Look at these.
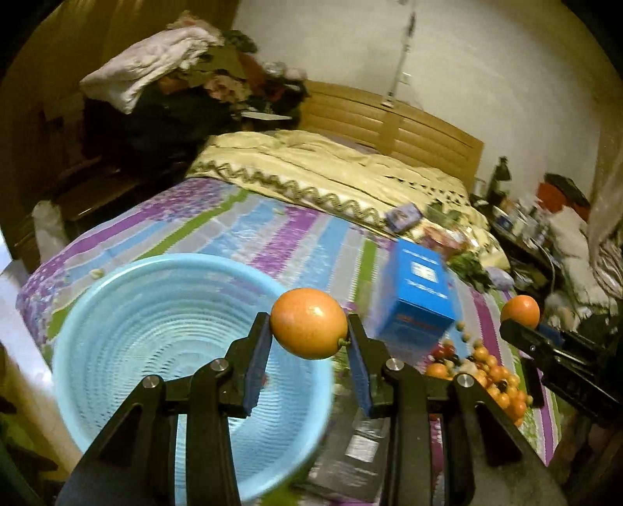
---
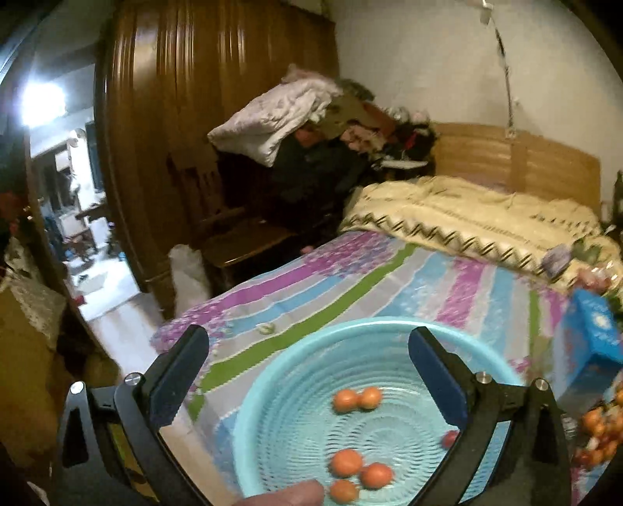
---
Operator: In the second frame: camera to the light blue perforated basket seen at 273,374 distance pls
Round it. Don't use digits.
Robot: Twenty-six centimetres
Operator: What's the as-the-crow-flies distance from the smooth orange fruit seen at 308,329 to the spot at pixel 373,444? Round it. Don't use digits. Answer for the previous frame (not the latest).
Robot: Nineteen centimetres
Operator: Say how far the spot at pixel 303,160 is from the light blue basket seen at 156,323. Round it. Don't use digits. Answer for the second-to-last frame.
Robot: Ninety-three centimetres
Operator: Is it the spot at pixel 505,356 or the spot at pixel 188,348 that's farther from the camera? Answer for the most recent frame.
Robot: The spot at pixel 505,356
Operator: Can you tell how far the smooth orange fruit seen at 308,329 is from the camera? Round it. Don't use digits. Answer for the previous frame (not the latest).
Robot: Ten centimetres
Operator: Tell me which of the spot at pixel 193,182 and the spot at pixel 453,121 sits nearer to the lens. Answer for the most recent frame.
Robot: The spot at pixel 193,182
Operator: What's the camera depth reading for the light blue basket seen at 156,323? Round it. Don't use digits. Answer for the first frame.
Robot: Thirty-three centimetres
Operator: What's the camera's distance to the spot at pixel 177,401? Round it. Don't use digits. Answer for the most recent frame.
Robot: Seven centimetres
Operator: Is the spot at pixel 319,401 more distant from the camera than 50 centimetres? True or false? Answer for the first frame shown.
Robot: False
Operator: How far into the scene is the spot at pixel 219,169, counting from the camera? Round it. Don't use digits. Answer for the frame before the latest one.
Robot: Eighty-six centimetres
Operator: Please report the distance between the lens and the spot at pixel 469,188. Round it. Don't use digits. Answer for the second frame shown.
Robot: One hundred nine centimetres
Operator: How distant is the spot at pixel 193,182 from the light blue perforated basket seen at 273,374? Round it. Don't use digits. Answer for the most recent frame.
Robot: One hundred twenty-three centimetres
